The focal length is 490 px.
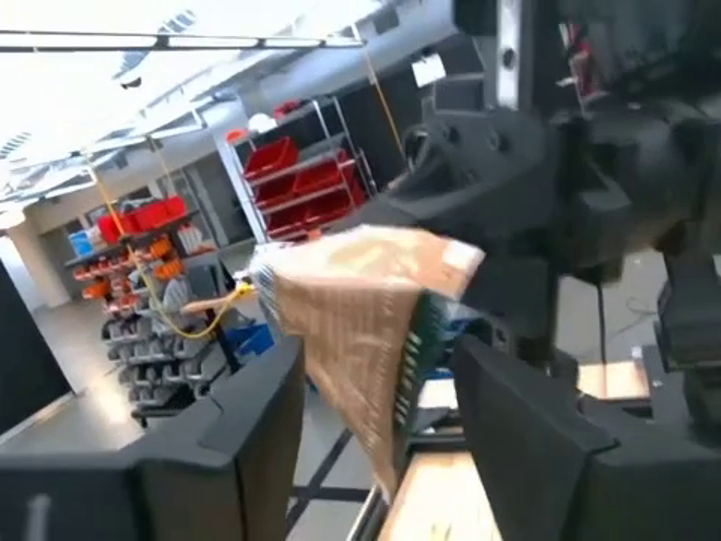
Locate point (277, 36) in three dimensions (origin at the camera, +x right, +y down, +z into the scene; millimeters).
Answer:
(-794, -2213, 4574)

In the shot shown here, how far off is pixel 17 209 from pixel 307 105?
3106 millimetres

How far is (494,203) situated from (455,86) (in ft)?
0.278

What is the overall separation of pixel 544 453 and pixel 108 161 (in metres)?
5.635

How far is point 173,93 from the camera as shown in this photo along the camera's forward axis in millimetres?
5019

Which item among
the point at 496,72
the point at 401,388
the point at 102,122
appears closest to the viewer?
the point at 401,388

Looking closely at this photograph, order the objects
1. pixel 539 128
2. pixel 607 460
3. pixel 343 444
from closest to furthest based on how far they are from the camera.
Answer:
pixel 607 460 < pixel 539 128 < pixel 343 444

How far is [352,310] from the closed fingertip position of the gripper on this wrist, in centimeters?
1.3

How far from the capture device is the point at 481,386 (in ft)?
0.298

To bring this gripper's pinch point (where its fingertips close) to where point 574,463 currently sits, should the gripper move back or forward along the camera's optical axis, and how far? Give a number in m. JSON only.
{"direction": "back", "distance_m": 0.047}

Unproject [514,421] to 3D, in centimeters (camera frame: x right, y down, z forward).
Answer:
(2.5, 2.4, 7.9)

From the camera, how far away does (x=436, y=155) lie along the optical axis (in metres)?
0.176

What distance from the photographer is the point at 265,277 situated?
12.8 cm

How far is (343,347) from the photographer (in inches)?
4.63

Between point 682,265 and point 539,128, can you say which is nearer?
point 539,128

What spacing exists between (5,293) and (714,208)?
16.611 feet

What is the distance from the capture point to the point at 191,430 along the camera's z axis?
6.2 centimetres

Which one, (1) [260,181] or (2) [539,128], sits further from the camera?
(1) [260,181]

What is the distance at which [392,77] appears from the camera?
5096 mm

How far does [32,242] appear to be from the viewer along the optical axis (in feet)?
15.362

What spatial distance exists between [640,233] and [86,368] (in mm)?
5454

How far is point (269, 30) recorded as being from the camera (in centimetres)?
452.0

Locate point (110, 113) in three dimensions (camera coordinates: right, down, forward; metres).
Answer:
(-2.589, -1.625, 4.895)

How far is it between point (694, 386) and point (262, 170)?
487.5cm

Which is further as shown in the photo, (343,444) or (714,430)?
(343,444)

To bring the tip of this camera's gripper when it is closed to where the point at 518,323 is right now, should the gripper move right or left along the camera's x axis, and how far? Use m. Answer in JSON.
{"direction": "right", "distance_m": 0.050}

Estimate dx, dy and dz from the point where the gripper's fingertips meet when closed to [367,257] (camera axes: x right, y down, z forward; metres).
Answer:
(-0.003, -0.023, 0.008)
